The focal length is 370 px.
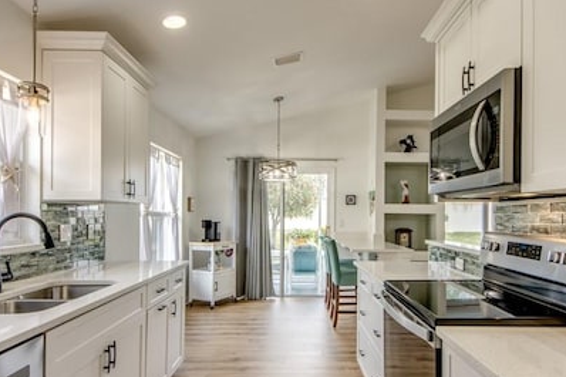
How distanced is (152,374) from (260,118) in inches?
145

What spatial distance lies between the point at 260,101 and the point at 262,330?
8.62ft

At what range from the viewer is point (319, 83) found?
4223mm

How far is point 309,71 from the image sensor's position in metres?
3.79

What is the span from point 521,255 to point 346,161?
4.00 m

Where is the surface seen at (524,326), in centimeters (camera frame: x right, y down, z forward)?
(82, 47, 117)

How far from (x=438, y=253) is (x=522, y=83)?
5.73 ft

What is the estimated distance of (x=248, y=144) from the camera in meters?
5.58

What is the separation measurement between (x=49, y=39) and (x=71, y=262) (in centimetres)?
142

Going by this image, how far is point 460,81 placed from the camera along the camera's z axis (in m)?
1.81

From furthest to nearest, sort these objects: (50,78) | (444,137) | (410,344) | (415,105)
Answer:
(415,105) > (50,78) > (444,137) > (410,344)

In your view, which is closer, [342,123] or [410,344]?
[410,344]

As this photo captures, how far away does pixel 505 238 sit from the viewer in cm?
165

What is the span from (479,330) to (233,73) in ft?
9.62

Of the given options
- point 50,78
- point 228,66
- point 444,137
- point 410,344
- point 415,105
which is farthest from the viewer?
point 415,105

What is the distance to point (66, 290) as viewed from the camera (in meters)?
2.07

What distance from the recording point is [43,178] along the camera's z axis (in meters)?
2.35

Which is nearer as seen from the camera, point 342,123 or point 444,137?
point 444,137

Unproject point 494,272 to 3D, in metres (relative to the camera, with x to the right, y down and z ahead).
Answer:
(1.02, 0.41, 1.69)

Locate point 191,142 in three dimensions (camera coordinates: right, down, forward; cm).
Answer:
(-130, -64, 541)

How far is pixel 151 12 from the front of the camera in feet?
7.66

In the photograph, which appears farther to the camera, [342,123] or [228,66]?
[342,123]

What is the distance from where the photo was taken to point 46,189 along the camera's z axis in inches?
92.5
